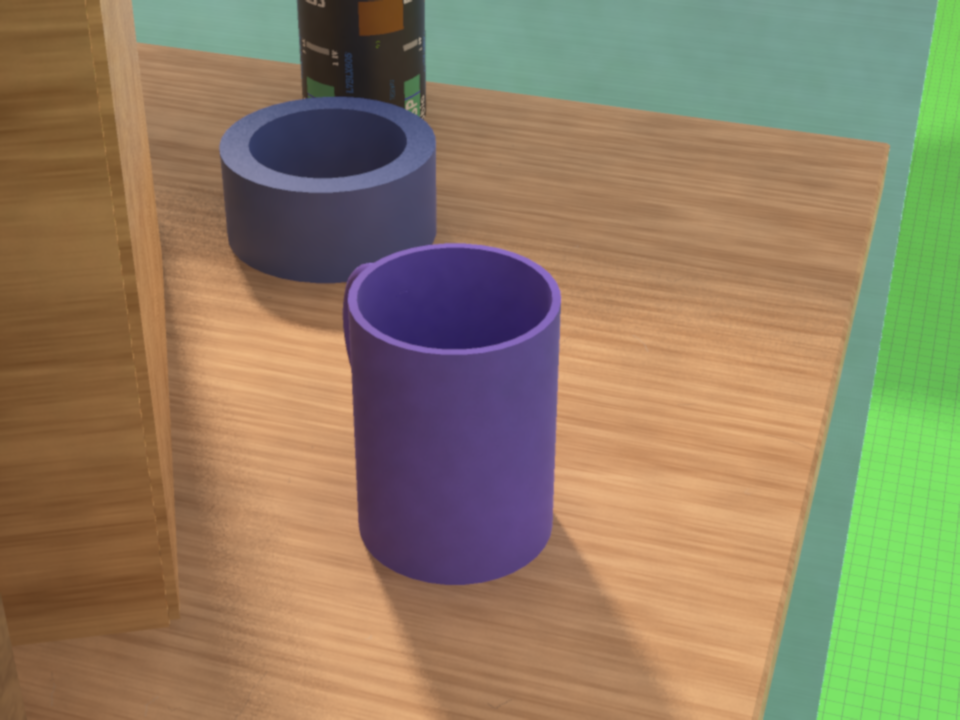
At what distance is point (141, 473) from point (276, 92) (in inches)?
17.89

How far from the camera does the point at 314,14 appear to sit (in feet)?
2.78

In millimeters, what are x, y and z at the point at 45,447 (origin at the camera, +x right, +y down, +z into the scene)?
(-139, 28, 519)

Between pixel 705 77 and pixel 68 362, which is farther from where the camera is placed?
pixel 705 77

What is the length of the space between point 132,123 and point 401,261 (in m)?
0.11

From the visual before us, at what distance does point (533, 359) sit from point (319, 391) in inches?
6.57

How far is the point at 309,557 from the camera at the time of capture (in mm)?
600

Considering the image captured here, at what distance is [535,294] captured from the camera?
584mm

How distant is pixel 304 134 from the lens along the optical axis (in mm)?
816

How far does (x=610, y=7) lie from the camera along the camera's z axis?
1.08m

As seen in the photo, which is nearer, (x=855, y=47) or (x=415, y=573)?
(x=415, y=573)

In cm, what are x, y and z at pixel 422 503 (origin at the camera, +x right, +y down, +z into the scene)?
(-2.0, 5.0, 56.9)

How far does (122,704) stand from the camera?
538 millimetres

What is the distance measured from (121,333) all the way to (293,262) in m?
0.26

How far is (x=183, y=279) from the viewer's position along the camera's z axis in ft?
2.51

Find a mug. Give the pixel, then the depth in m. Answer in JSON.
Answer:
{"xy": [454, 410], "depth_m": 0.545}

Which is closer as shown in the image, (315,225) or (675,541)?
(675,541)

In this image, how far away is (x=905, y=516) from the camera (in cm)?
182.3
